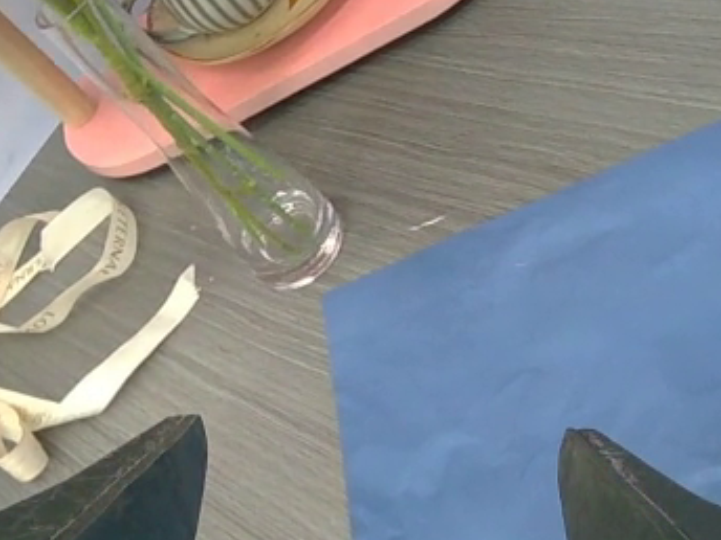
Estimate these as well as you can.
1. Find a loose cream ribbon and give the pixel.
[34, 329]
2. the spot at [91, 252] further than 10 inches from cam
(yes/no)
Yes
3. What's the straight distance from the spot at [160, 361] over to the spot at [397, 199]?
~7.4 inches
